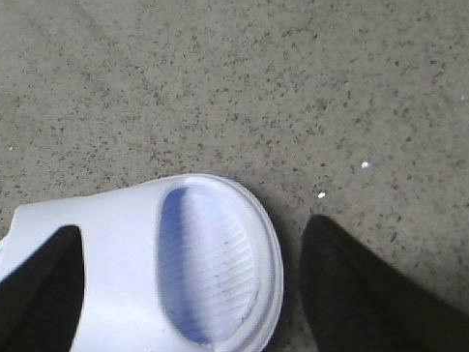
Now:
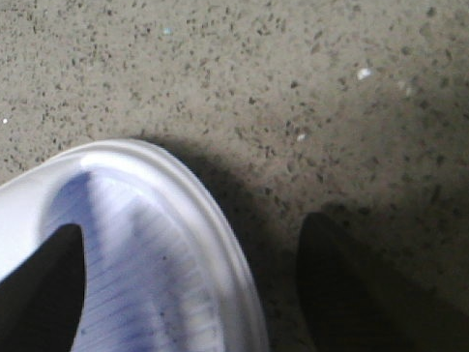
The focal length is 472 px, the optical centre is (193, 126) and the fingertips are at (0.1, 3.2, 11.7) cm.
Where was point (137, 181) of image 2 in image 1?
[221, 196]
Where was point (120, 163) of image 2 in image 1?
[212, 184]
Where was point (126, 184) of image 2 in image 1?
[210, 198]
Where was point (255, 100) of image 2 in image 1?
[297, 169]
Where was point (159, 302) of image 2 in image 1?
[216, 269]
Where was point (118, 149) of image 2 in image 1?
[210, 177]
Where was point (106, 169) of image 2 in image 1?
[200, 188]
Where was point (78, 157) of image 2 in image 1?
[183, 177]
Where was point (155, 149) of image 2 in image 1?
[234, 182]
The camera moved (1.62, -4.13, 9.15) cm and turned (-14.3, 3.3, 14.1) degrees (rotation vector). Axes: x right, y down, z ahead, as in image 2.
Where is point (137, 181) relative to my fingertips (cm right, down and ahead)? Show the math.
Same point in image 1: (221, 196)
Lens distortion: small
Corrected for the turn = (221, 196) rotated by (14.3, -3.3, -14.1) degrees = (196, 73)
Parallax in y = 73 − 181 = -108 px
Pixels from centre = 73 − 126 = -53 px
Depth = (focal length × move down − pixels from centre × move ahead) ÷ parallax = (472 × (-4.13) − (-53) × 9.15) ÷ (-108) = (-1949.36 − (-484.95)) ÷ (-108) = -1464.41 ÷ (-108) = 13.6 cm
Right of the camera = (x − centre x) × depth ÷ focal length = (137 − 193) × 13.6 ÷ 472 = -1.6 cm
Down from the camera = (y − centre y) × depth ÷ focal length = (181 − 126) × 13.6 ÷ 472 = 1.6 cm
Offset = (right, down, depth) − fingertips = (-1.6, 1.6, 13.6) − (0.1, 3.2, 11.7) = (-1.7, -1.6, 1.9) cm
Between the fingers? no
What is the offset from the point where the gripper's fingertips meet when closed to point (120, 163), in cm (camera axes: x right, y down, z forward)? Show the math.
Same point in image 1: (212, 184)
Lens distortion: small
Corrected for the turn = (212, 184) rotated by (14.3, -3.3, -14.1) degrees = (184, 64)
Parallax in y = 64 − 163 = -99 px
Pixels from centre = 64 − 126 = -62 px
Depth = (focal length × move down − pixels from centre × move ahead) ÷ parallax = (472 × (-4.13) − (-62) × 9.15) ÷ (-99) = (-1949.36 − (-567.3)) ÷ (-99) = -1382.06 ÷ (-99) = 14.0 cm
Right of the camera = (x − centre x) × depth ÷ focal length = (120 − 193) × 14.0 ÷ 472 = -2.2 cm
Down from the camera = (y − centre y) × depth ÷ focal length = (163 − 126) × 14.0 ÷ 472 = 1.1 cm
Offset = (right, down, depth) − fingertips = (-2.2, 1.1, 14.0) − (0.1, 3.2, 11.7) = (-2.3, -2.1, 2.3) cm
Between the fingers? no
